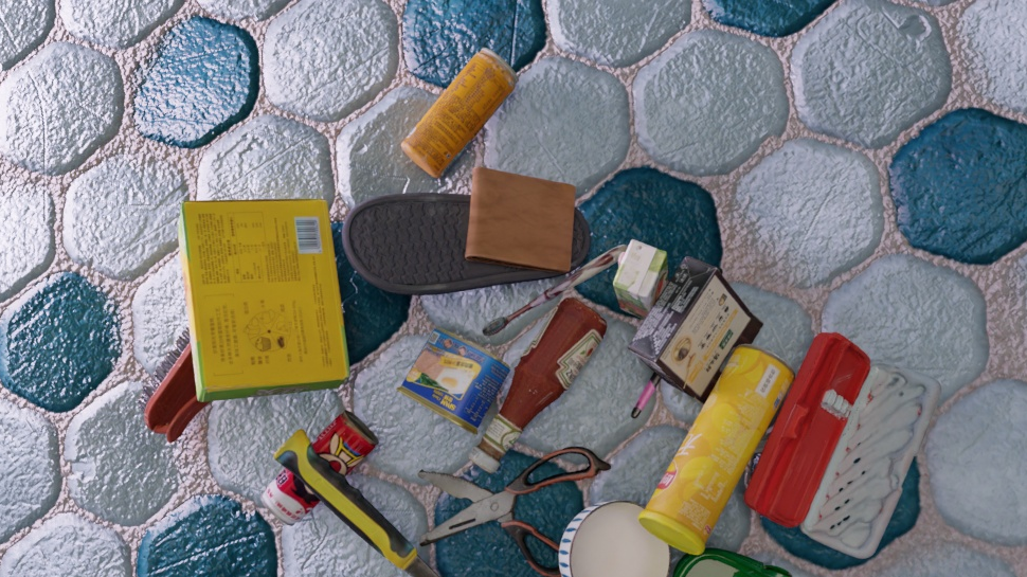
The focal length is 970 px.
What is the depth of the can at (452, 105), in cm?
109.5
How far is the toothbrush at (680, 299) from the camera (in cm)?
104.9
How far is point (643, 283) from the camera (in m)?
0.986
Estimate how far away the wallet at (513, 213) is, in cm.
103.6
